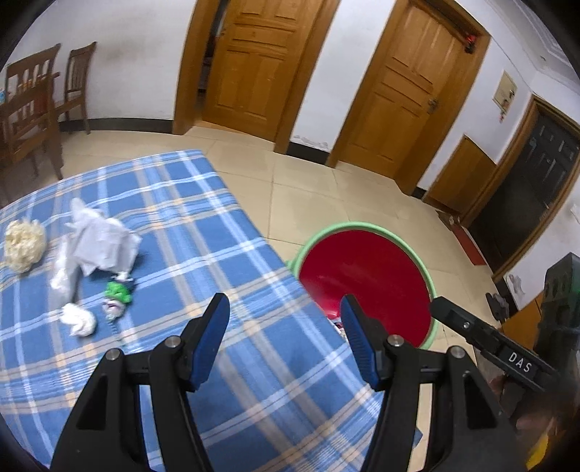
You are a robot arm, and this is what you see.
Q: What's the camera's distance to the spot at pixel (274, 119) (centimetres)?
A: 173.5 centimetres.
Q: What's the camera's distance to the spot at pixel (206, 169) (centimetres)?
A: 33.5 centimetres.
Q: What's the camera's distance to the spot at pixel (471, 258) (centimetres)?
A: 162.1 centimetres.
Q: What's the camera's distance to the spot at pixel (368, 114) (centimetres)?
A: 166.4 centimetres.
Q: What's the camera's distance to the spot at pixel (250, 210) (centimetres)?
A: 116.6 centimetres.
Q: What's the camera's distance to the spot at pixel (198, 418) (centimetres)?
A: 11.8 centimetres.
